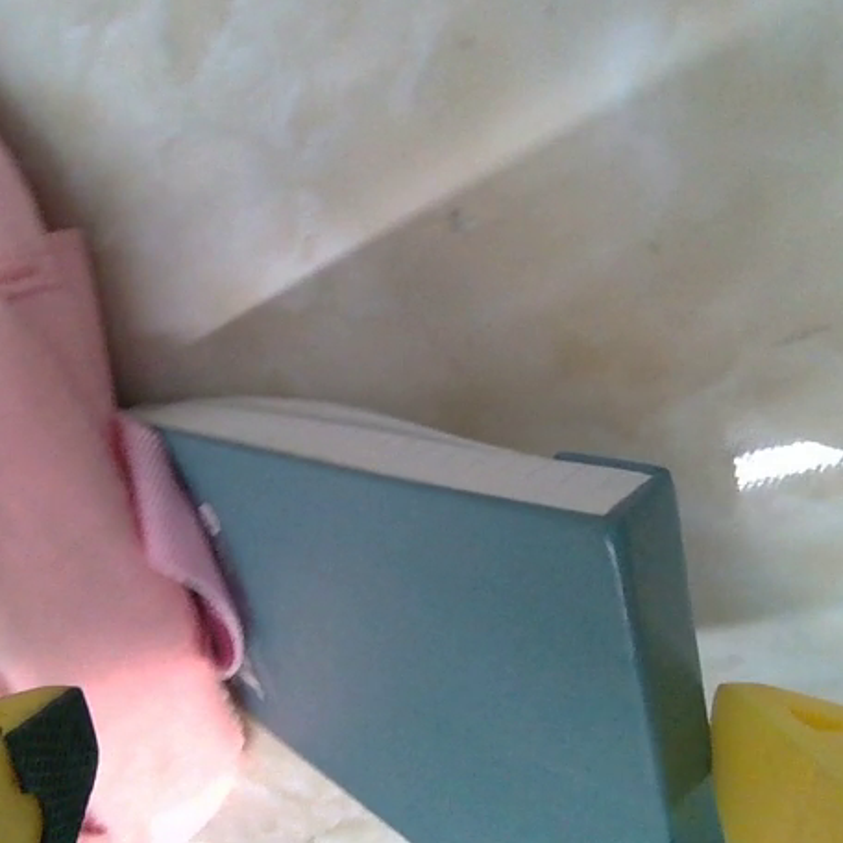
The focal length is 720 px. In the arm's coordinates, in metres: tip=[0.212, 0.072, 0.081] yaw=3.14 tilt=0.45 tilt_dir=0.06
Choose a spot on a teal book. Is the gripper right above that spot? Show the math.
Teal book: pixel (446, 625)
Spot straight below the gripper: (451, 630)
Gap right in the picture ≈ -0.002 m
Gap up in the picture ≈ 0.000 m
Picture right, in the arm's axes = (cos(yaw), sin(yaw)) = (cos(3.14), sin(3.14)) = (-1.000, 0.002)
Picture up, in the arm's axes = (-sin(yaw), cos(yaw)) = (-0.002, -1.000)
Move = gap right · picture right + gap up · picture up = -0.002 · (-1.000, 0.002) + 0.000 · (-0.002, -1.000) = (0.002, 0.000) m
New position = tip + move = (0.212, 0.072) + (0.002, 0.000) = (0.214, 0.072) m
Distance to move = √(0.002² + 0.000²) = 0.002 m
Lined up (within 0.02 m)? 0.002 < 0.02, so yes
